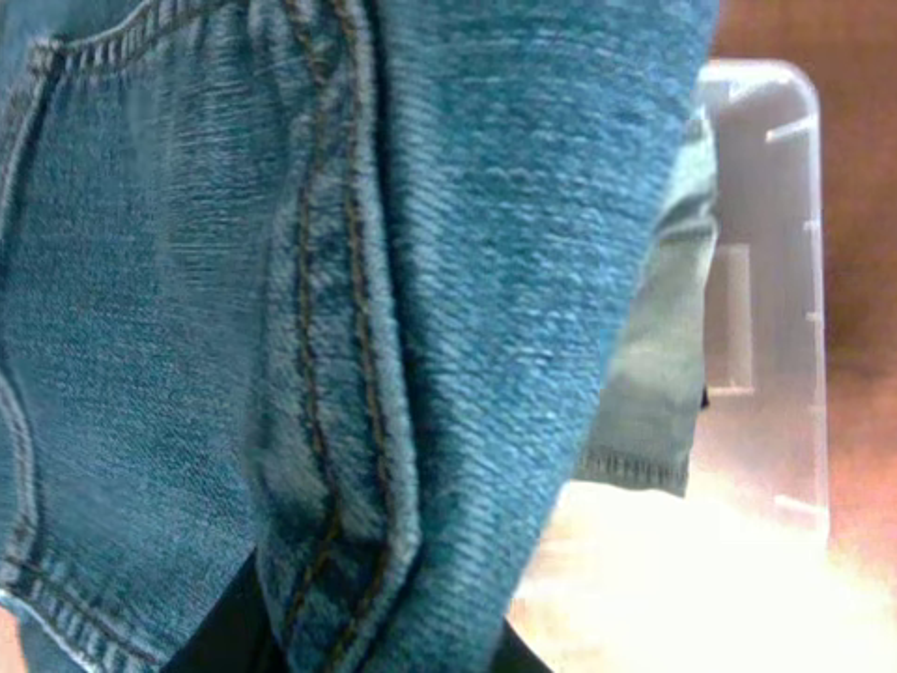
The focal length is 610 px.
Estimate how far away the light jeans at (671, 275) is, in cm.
35.8
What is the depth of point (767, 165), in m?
0.35
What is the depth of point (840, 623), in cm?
48.6
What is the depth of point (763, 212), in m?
0.35
